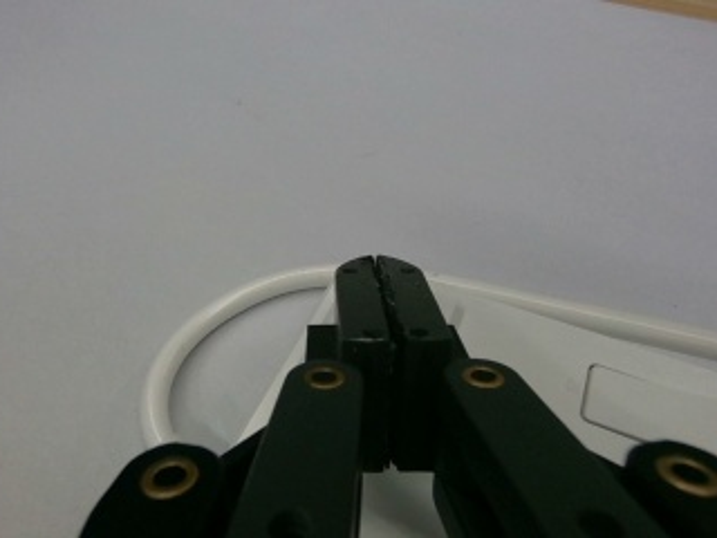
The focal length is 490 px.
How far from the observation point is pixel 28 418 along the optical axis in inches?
5.03

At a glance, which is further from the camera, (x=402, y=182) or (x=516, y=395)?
(x=402, y=182)

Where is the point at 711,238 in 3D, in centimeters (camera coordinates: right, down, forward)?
(11.2, -1.0, 16.0)

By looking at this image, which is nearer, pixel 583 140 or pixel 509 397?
pixel 509 397

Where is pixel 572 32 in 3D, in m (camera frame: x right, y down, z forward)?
(0.108, -0.120, 0.251)

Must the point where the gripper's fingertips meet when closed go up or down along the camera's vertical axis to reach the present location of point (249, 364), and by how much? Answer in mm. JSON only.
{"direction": "down", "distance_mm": 20}

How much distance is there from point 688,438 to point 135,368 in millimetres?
133

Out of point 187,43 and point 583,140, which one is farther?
point 187,43

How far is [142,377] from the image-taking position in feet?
0.443

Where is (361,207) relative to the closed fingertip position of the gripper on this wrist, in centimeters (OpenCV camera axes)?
(-0.2, -2.9, 6.3)

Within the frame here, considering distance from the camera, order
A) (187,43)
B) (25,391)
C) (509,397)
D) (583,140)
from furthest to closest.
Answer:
(187,43) > (583,140) > (25,391) > (509,397)

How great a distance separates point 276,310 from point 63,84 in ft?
0.639

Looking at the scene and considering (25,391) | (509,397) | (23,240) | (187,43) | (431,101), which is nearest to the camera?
(509,397)

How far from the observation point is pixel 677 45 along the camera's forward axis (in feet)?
0.778

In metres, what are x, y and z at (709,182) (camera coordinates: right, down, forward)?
(0.123, -0.030, 0.176)

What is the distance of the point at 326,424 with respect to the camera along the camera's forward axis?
6.0cm

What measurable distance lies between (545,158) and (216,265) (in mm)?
129

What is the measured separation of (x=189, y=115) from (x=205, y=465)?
7.77 inches

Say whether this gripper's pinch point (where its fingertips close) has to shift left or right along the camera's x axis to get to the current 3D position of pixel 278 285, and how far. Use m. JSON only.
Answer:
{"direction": "left", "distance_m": 0.027}

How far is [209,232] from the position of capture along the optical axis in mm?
171

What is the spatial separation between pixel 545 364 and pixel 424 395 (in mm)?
42

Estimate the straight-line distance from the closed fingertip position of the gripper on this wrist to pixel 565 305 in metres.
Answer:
0.062

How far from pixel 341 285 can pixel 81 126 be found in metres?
0.190

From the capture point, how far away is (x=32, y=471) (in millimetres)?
119

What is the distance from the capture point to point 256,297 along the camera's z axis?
0.483 feet

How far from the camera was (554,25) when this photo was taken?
257mm

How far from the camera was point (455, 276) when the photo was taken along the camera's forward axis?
153 mm
